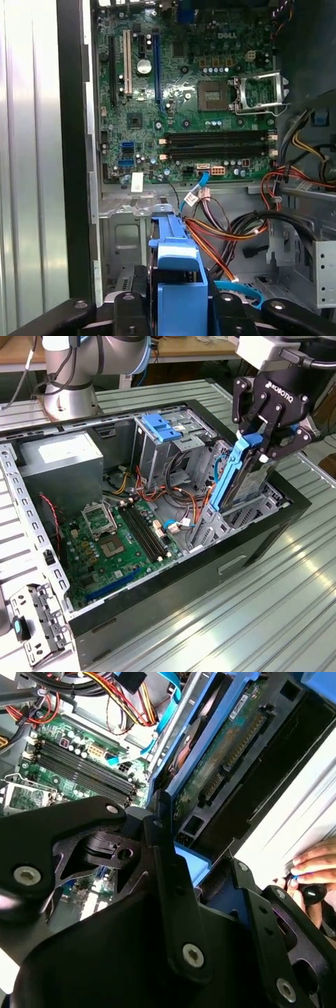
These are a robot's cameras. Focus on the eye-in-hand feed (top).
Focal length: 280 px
depth of the point at x=222, y=212:
16.1 inches
the blue carrier at pixel x=175, y=269 range from camera:
4.7 inches
the point at x=138, y=121 depth estimate:
15.3 inches
estimated depth of the point at x=308, y=147:
13.8 inches
the point at x=222, y=178 observed depth:
15.6 inches
the point at x=296, y=94 z-depth:
14.0 inches
the point at x=308, y=147 distance from the blue carrier at pixel x=175, y=269:
11.7 inches
nearest to cam (the point at x=120, y=223|the point at x=107, y=317):
the point at x=107, y=317
